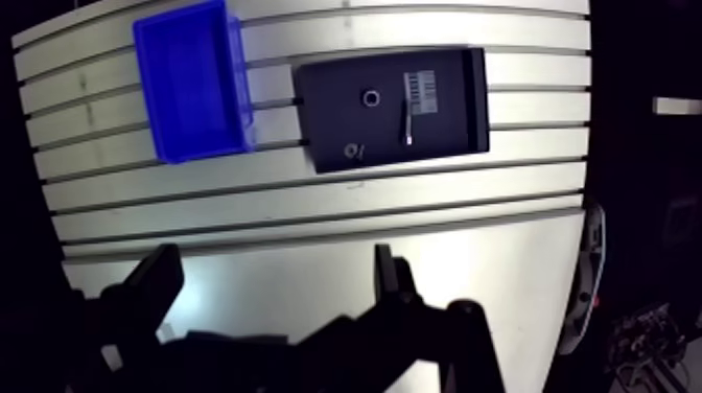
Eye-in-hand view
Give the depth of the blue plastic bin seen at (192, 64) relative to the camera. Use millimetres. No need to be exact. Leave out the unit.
424
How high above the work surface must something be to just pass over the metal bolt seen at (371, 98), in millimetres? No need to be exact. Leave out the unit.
18
